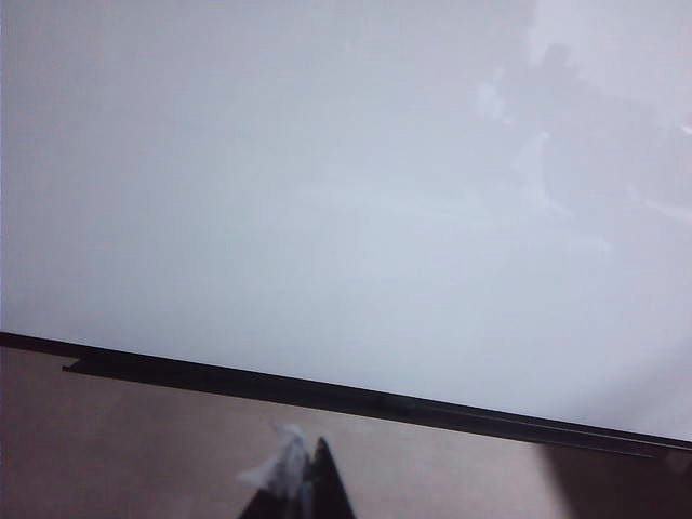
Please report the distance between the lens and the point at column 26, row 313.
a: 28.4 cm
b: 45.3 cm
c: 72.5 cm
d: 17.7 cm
b
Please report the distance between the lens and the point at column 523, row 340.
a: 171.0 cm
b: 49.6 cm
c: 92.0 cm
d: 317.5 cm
b
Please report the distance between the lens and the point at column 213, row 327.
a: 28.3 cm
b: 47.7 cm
b
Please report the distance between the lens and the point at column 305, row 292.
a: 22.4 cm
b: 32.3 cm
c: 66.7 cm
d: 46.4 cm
d
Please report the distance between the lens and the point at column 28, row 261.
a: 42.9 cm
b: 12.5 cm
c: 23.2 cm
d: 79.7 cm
a
